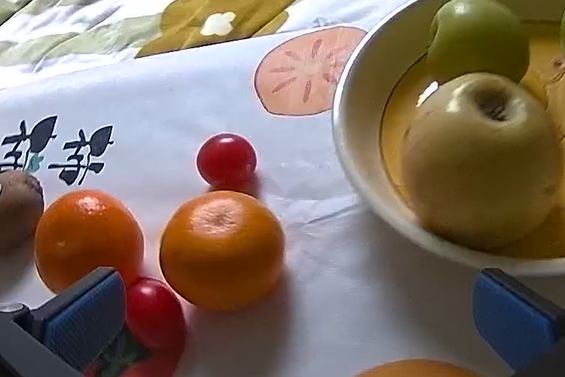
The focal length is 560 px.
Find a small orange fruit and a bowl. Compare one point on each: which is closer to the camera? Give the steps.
Small orange fruit: at (221, 243), depth: about 24.4 cm
Bowl: at (393, 46), depth: about 32.1 cm
Comparison: 24.4 < 32.1
Closer to the camera: small orange fruit
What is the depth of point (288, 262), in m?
0.275
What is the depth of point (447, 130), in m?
0.216
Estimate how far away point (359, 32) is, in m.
0.379
